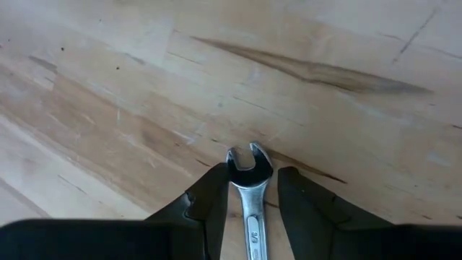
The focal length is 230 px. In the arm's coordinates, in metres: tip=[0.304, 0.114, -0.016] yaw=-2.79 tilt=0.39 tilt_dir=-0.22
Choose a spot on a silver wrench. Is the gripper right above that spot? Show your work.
Silver wrench: at (251, 189)
Spot straight below the gripper: (254, 170)
Error right in the picture ≈ 0.001 m
Error up in the picture ≈ -0.006 m
Picture right, in the arm's axes = (cos(yaw), sin(yaw)) = (cos(-2.79), sin(-2.79)) = (-0.939, -0.344)
Picture up, in the arm's axes = (-sin(yaw), cos(yaw)) = (0.344, -0.939)
Move = error right · picture right + error up · picture up = 0.001 · (-0.939, -0.344) + (-0.006) · (0.344, -0.939) = (-0.003, 0.005) m
Target = tip + move = (0.304, 0.114) + (-0.003, 0.005) = (0.301, 0.119) m
Distance to move = √((-0.003)² + 0.005²) = 0.006 m
Lined up (within 0.02 m)? 0.006 < 0.02, so yes
